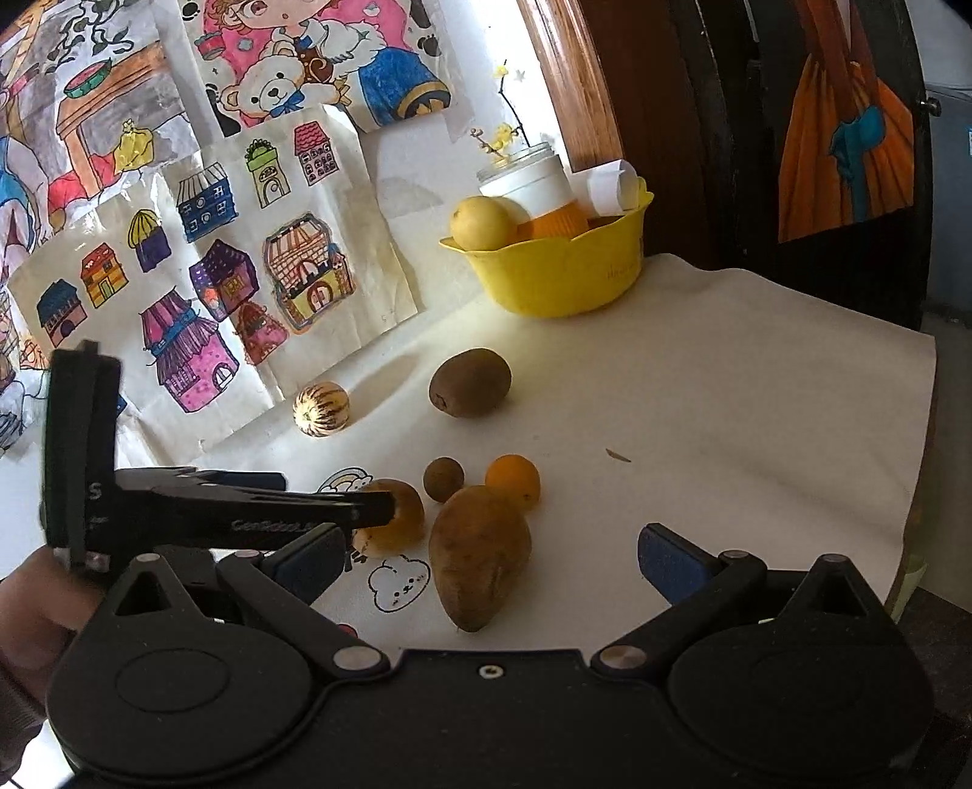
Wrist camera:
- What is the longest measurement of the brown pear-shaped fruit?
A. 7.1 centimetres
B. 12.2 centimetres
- A
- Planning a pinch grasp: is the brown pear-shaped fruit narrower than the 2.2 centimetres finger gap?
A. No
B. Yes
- A
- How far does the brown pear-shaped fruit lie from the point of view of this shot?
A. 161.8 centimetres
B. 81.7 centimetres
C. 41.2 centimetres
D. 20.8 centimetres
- D
